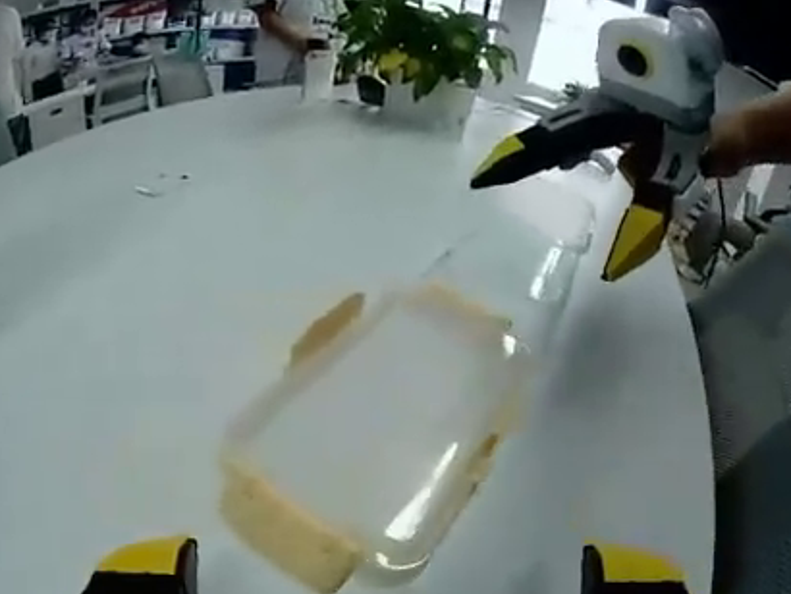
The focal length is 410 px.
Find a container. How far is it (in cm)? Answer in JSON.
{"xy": [357, 458], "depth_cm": 19.1}
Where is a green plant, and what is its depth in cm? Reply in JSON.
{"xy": [406, 43], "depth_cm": 63.6}
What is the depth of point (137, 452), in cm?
16.9
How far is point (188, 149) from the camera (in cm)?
51.3
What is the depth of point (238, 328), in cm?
24.4
